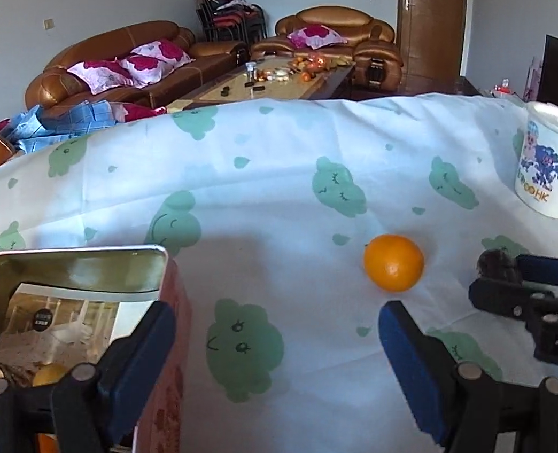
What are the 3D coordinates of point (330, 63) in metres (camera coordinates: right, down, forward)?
(0.354, -1.111, 2.015)

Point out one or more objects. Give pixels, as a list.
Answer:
- pink tin (160, 391)

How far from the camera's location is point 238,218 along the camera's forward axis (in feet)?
0.848

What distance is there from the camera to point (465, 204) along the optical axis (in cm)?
27.5

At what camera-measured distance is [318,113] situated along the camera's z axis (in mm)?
301

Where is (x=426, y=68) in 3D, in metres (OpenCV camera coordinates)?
(1.897, -2.008, 3.520)

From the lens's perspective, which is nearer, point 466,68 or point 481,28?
point 481,28

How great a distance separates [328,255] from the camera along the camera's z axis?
0.753ft

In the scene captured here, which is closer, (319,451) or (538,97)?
(319,451)

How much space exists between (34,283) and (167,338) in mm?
176

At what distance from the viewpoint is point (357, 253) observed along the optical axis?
0.230 meters

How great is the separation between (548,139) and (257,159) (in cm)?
28.0

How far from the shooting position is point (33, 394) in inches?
2.38

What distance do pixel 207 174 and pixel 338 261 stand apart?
5.33 inches

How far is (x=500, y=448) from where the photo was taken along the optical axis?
0.364ft

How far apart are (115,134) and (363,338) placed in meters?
0.275

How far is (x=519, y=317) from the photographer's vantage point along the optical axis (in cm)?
12.8

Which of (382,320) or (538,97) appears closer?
(382,320)
